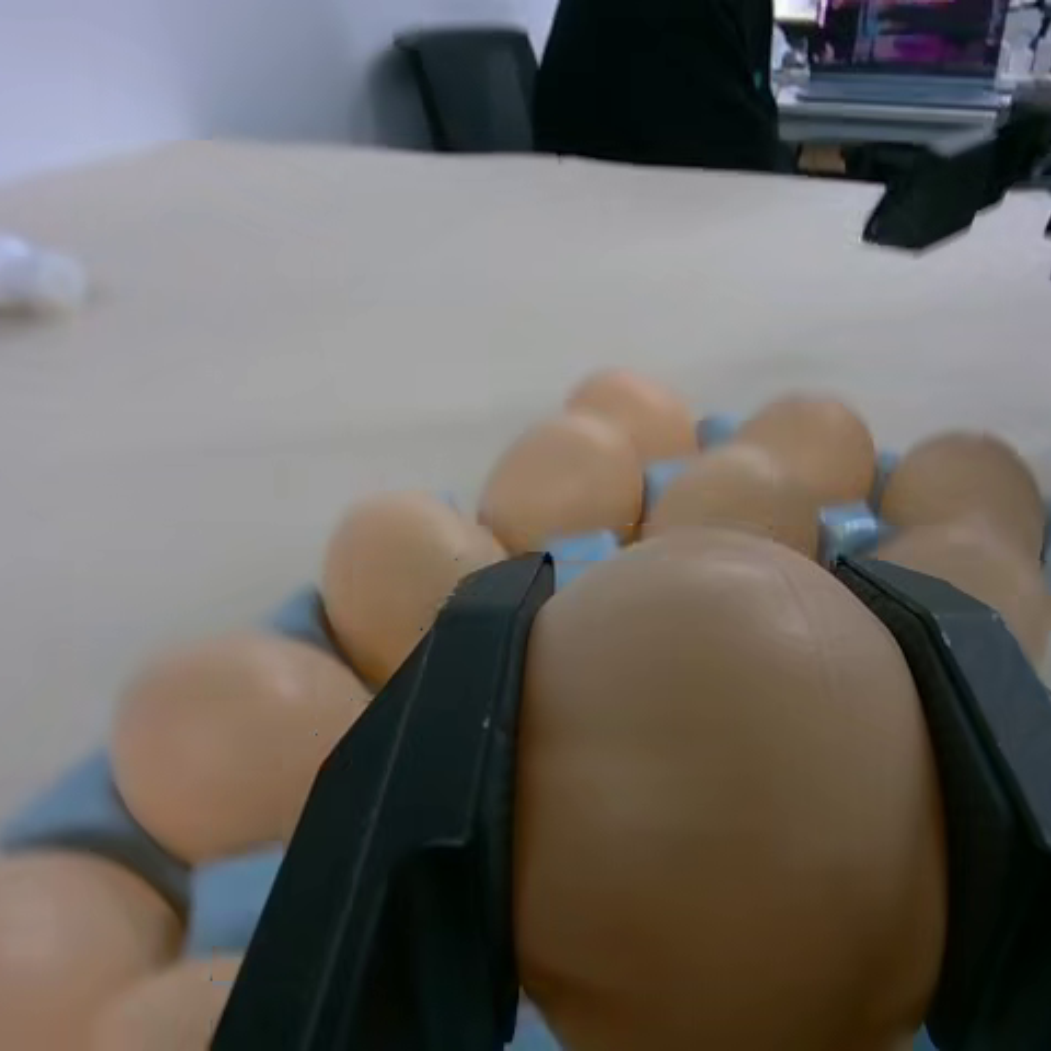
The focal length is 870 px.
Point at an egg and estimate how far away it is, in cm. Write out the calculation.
Pixel: (226, 728)
Endpoints: (161, 844), (279, 637)
Size in pixels = √((279 − 161)² + (844 − 637)²) = 238 px
Actual size ≈ 3.8 cm
Depth = focal length × actual size ÷ size in pixels = 870 × 3.8 ÷ 238 = 13.9 cm
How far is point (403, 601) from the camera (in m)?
0.173
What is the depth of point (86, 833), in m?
0.138
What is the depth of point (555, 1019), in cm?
6.6
